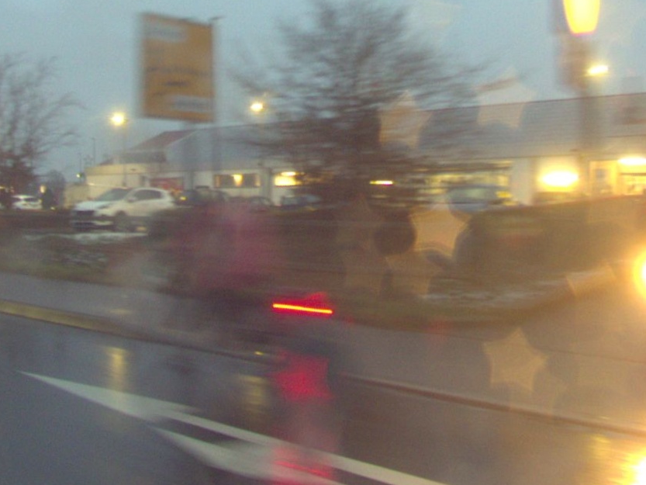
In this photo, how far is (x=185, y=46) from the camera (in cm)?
1115

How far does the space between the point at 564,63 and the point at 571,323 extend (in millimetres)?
7224

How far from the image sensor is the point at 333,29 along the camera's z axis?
51.5 ft

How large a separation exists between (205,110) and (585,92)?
8522mm

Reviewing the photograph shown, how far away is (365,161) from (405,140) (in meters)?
0.90

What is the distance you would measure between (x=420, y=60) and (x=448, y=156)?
2.89 m

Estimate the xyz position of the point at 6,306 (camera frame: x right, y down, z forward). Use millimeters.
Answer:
(-4408, 887, 10351)

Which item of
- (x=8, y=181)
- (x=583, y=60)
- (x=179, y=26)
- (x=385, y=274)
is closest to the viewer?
(x=385, y=274)

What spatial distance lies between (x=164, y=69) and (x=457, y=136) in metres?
7.31

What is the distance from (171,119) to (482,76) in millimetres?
9894

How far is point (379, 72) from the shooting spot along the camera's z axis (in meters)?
16.1

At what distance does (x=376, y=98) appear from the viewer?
18368mm

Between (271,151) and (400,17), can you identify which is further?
(271,151)

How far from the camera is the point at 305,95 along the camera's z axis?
17091 mm

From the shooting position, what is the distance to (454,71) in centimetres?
1651

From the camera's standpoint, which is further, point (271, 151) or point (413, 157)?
point (271, 151)

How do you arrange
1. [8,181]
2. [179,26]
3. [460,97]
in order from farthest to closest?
[8,181]
[460,97]
[179,26]

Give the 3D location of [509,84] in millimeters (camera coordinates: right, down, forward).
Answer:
(4103, -3467, 18204)

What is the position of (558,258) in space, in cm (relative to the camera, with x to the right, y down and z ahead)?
(299, 17, 1080)

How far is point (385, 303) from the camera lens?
972 cm

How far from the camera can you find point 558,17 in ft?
48.2

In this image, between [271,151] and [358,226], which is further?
[271,151]

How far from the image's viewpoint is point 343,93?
1690cm
